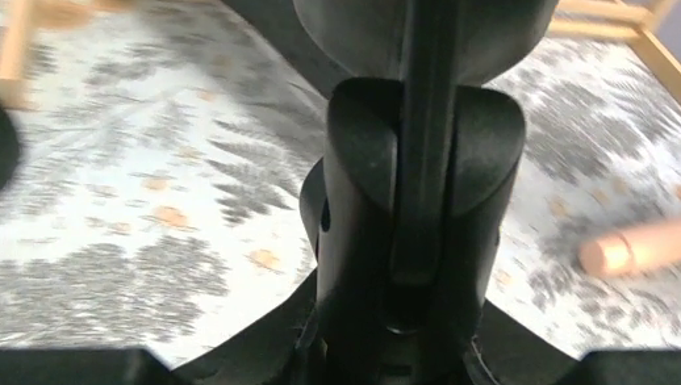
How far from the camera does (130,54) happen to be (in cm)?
41.5

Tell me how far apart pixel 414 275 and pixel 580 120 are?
0.479 m

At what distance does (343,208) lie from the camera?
0.063m

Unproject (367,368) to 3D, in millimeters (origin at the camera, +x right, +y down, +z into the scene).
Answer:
(4, 25, 82)

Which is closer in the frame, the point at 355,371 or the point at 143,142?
the point at 355,371

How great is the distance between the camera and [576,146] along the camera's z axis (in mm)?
462

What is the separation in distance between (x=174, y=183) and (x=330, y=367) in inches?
10.82

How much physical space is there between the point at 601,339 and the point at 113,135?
325 mm

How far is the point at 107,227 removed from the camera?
0.316m

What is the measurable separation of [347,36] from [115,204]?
11.34 inches

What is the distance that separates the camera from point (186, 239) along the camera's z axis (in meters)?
0.321

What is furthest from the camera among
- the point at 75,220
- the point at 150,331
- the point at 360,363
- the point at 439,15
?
the point at 75,220

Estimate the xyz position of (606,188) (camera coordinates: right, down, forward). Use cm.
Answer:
(21.4, -0.3, 43.3)

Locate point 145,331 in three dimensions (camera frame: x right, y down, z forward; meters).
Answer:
(-0.093, 0.067, 0.282)

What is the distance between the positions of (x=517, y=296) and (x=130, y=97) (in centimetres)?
28.1

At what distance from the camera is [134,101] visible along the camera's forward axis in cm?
38.4

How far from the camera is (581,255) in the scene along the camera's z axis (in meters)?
0.365

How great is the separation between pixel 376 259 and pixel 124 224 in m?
0.282

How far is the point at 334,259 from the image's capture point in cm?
7.1

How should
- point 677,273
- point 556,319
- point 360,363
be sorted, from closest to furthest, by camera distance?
point 360,363 < point 556,319 < point 677,273

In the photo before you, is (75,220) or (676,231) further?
(676,231)

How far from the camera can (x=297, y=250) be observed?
1.090 feet
